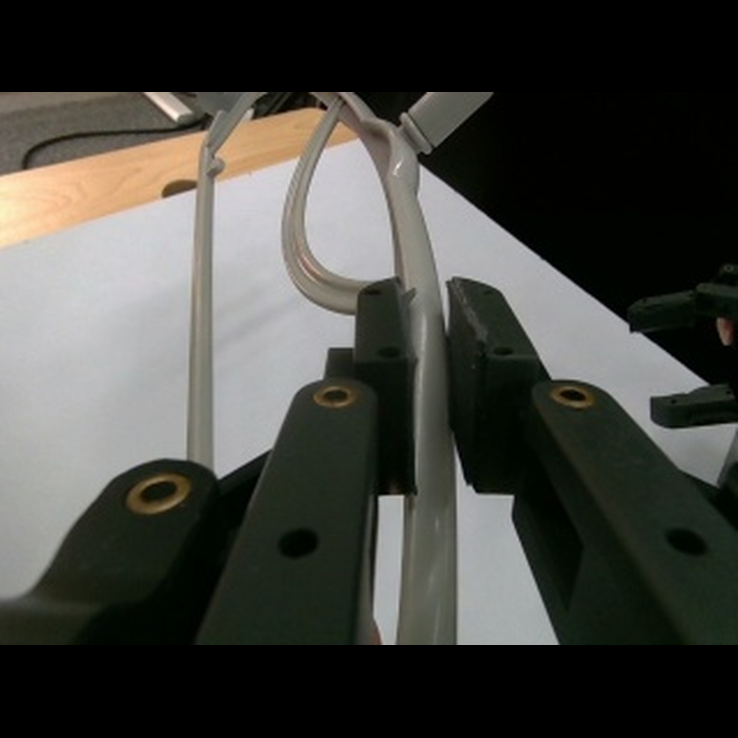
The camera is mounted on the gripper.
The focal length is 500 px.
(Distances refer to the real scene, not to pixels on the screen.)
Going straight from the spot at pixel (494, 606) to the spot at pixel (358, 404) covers 27.6 cm.
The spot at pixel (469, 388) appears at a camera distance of 8.7 cm.
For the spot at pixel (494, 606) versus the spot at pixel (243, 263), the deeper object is the spot at pixel (243, 263).
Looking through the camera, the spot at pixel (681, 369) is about 49.3 cm away.
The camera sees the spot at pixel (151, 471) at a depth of 6.7 cm.
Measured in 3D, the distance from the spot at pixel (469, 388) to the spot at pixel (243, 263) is 35.9 cm.
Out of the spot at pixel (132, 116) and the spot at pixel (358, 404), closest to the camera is the spot at pixel (358, 404).
